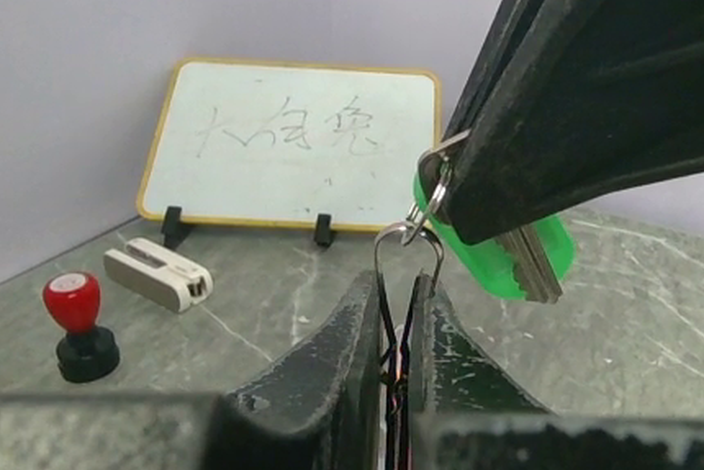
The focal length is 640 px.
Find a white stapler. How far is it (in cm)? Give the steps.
Position in the image: (146, 269)
Edges: (145, 297), (169, 249)
Span in pixels = √((169 - 145)² + (297 - 249)²) = 54 px
Real span ≈ 4.7 cm
Depth = focal length × real span / span in pixels = 640 × 4.7 / 54 = 55.7 cm
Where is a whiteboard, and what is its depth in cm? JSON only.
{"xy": [262, 144], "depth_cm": 67.5}
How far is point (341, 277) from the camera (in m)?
0.598
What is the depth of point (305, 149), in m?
0.675
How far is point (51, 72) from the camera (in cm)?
58.7
